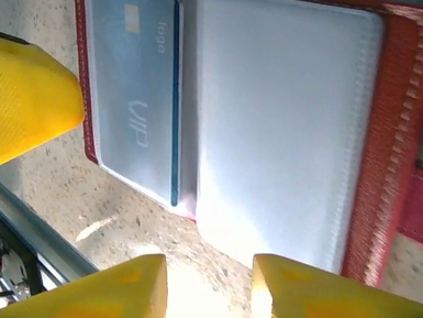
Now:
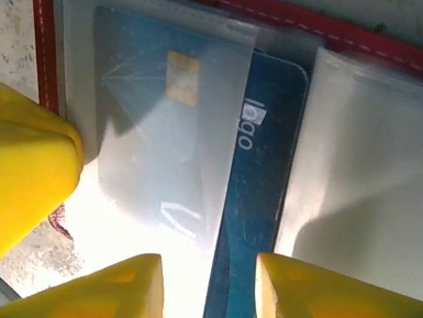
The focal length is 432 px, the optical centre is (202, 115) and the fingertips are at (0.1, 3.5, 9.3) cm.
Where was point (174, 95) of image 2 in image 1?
[129, 29]
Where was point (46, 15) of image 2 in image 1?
[81, 3]
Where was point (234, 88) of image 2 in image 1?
[154, 19]
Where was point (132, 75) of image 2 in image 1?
[110, 22]
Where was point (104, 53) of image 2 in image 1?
[97, 12]
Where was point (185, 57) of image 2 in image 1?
[132, 6]
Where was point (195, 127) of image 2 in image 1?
[139, 47]
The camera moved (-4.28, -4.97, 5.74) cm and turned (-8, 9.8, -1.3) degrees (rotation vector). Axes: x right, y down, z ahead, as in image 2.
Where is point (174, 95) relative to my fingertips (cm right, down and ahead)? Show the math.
Same point in image 1: (129, 29)
Lens distortion: small
Corrected for the turn = (129, 29) rotated by (8, -9.8, 1.3) degrees = (48, -44)
Disparity in y = -44 - 95 = -139 px
Pixels from centre = -44 - 115 = -159 px
Depth = (focal length * move down - pixels from centre * move ahead) / disparity = (432 * (-4.97) - (-159) * 5.74) / (-139) = (-2147.04 - (-912.66)) / (-139) = -1234.38 / (-139) = 8.9 cm
Right of the camera = (x - centre x) * depth / focal length = (174 - 202) * 8.9 / 432 = -0.6 cm
Down from the camera = (y - centre y) * depth / focal length = (95 - 115) * 8.9 / 432 = -0.4 cm
Offset = (right, down, depth) - fingertips = (-0.6, -0.4, 8.9) - (0.1, 3.5, 9.3) = (-0.7, -3.9, -0.4) cm
Is that point where the fingertips would close? no
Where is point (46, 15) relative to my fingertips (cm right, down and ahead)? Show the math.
Same point in image 1: (81, 3)
Lens distortion: small
Corrected for the turn = (81, 3) rotated by (8, -9.8, 1.3) degrees = (-9, -79)
Disparity in y = -79 - 15 = -94 px
Pixels from centre = -79 - 115 = -194 px
Depth = (focal length * move down - pixels from centre * move ahead) / disparity = (432 * (-4.97) - (-194) * 5.74) / (-94) = (-2147.04 - (-1113.56)) / (-94) = -1033.48 / (-94) = 11.0 cm
Right of the camera = (x - centre x) * depth / focal length = (46 - 202) * 11.0 / 432 = -4.0 cm
Down from the camera = (y - centre y) * depth / focal length = (15 - 115) * 11.0 / 432 = -2.5 cm
Offset = (right, down, depth) - fingertips = (-4.0, -2.5, 11.0) - (0.1, 3.5, 9.3) = (-4.1, -6.0, 1.7) cm
Is that point where the fingertips would close? no
